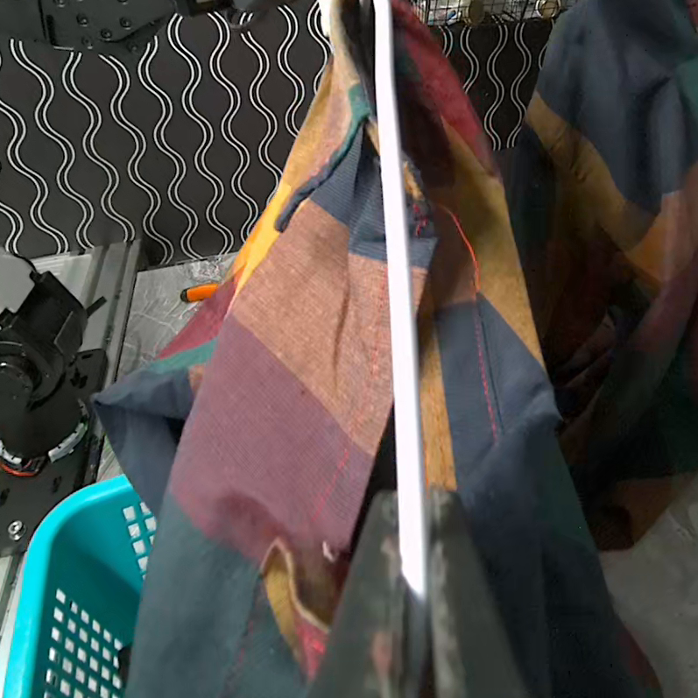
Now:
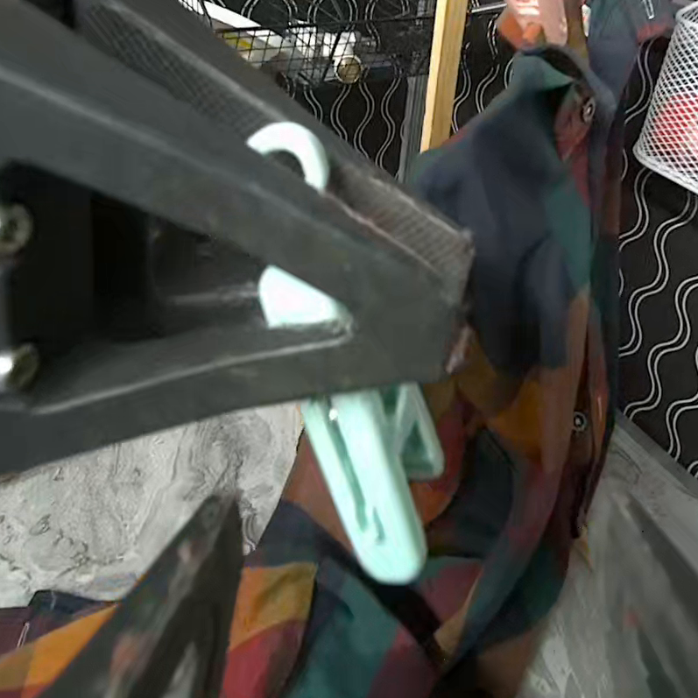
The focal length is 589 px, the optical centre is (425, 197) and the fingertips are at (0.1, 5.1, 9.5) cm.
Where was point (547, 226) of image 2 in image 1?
[673, 80]
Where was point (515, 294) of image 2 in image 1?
[638, 137]
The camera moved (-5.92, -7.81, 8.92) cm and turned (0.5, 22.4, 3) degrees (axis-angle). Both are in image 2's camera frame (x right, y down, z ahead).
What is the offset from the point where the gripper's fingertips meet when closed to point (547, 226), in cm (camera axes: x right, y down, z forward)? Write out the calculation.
In image 1: (673, 80)
Lens distortion: small, but non-square pixels can throw off triangulation
Depth ≈ 29.1 cm
Right of the camera = (x - centre x) * depth / focal length = (547 - 425) * 29.1 / 589 = 6.0 cm
Down from the camera = (y - centre y) * depth / focal length = (226 - 197) * 29.1 / 589 = 1.4 cm
From the fingertips = (right, down, depth) - fingertips = (6.0, 1.4, 29.1) - (0.1, 5.1, 9.5) = (5.9, -3.7, 19.6) cm
Would closing now pinch that exact spot? no
